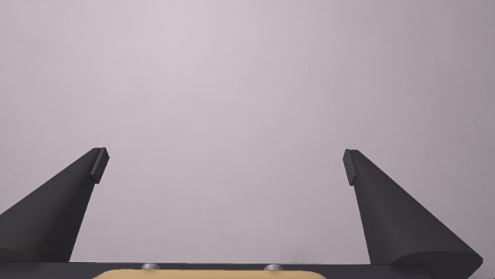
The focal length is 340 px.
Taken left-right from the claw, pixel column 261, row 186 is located 2.5 centimetres to the right.
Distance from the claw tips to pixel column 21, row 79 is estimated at 37.4 centimetres.
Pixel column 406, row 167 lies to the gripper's right.
